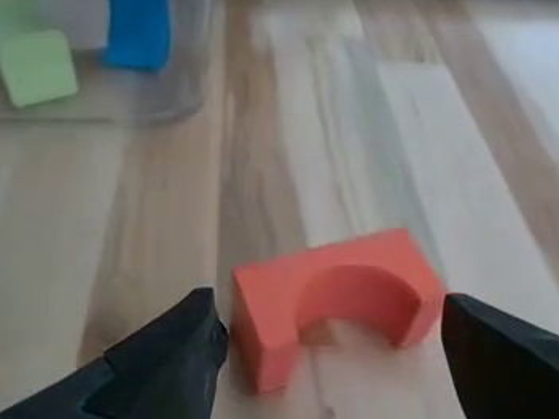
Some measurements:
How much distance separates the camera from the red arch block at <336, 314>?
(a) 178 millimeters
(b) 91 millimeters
a
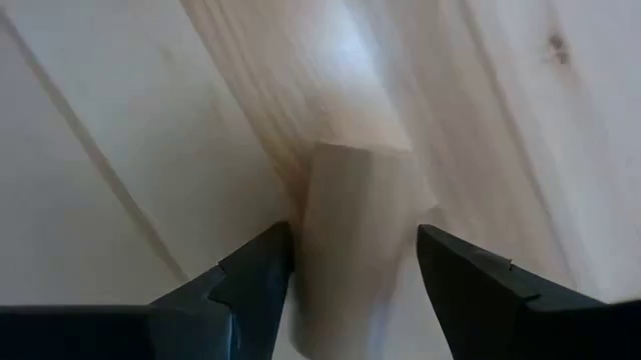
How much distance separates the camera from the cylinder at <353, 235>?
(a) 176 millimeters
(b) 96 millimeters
b
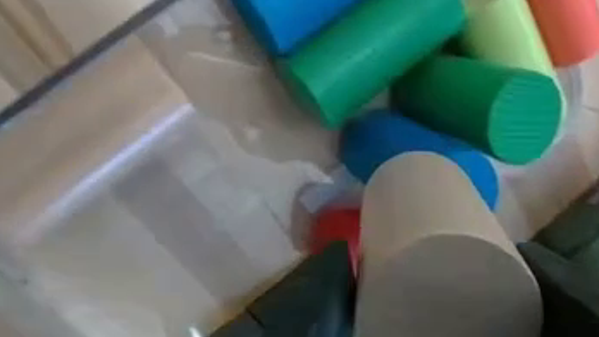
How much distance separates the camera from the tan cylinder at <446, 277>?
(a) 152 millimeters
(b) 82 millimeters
b
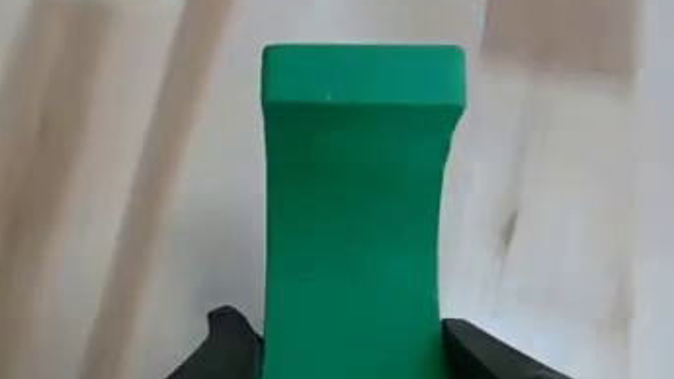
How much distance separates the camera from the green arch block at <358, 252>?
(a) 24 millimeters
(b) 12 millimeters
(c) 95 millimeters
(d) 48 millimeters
c
